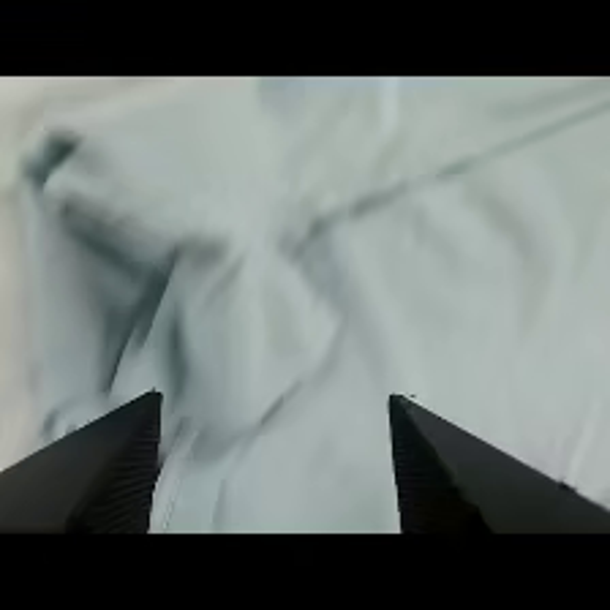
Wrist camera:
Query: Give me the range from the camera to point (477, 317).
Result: 14.6in
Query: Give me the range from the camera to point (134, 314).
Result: 11.5in
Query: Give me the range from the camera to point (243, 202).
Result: 12.2in
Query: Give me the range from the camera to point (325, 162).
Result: 12.8in
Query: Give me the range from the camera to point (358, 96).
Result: 12.9in
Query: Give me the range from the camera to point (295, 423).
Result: 13.0in
